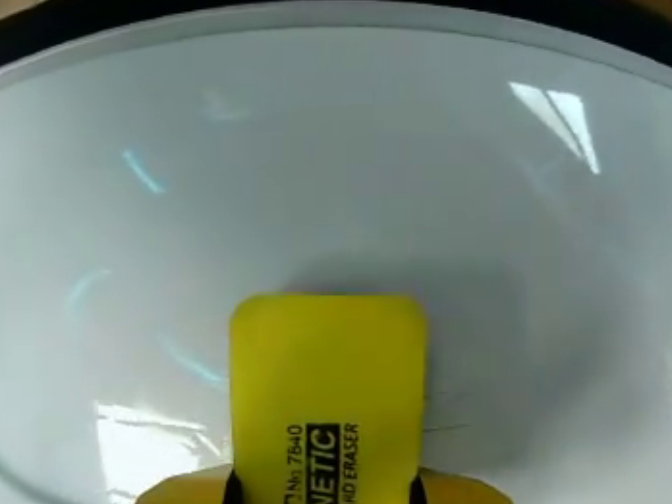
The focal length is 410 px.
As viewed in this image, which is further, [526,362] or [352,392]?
[526,362]

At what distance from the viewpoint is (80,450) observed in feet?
0.369

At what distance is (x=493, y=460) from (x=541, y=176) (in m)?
0.101

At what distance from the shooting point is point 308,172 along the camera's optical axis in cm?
13.2

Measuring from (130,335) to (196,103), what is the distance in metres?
0.085

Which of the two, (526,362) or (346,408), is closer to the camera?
(346,408)

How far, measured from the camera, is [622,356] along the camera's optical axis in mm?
123

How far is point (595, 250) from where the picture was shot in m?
0.130

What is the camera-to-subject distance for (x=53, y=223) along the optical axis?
0.417 ft

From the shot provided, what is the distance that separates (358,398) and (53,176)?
13.9 centimetres

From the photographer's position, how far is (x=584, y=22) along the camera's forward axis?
15.2 centimetres

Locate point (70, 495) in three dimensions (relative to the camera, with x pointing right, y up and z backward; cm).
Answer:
(-10.1, -8.9, -10.9)

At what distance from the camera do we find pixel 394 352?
3.59 inches

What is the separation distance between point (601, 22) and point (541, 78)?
73mm

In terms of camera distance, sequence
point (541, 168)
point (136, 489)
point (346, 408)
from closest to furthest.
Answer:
point (346, 408) → point (136, 489) → point (541, 168)

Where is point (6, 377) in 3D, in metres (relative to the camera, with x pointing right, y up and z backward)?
(-0.130, -0.045, -0.116)

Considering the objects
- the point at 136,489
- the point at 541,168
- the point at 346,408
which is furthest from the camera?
the point at 541,168

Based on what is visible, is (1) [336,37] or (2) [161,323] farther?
(1) [336,37]

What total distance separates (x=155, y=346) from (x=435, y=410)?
9.3 centimetres

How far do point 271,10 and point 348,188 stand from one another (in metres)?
0.086

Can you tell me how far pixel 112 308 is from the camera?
0.122 m

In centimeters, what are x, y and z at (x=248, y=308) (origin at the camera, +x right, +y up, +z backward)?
(-2.0, -1.3, -9.3)

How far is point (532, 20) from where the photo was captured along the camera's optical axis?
0.490ft
